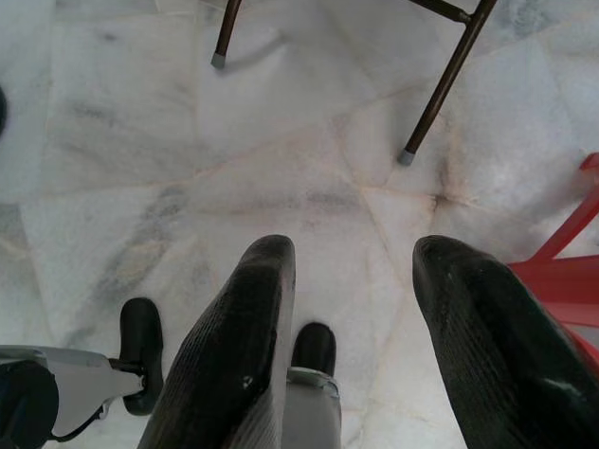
Of the surface at column 382, row 309 and the surface at column 556, row 238, the camera is closer to the surface at column 556, row 238.
The camera sees the surface at column 262, row 227 at a depth of 69.8 cm.
The camera sees the surface at column 434, row 102 at a depth of 61.5 cm.
The camera sees the surface at column 527, row 210 at a depth of 66.8 cm.
The camera sees the surface at column 351, row 353 at a depth of 65.2 cm.
The z-distance from the camera to the surface at column 529, row 190 is 67.1 cm.
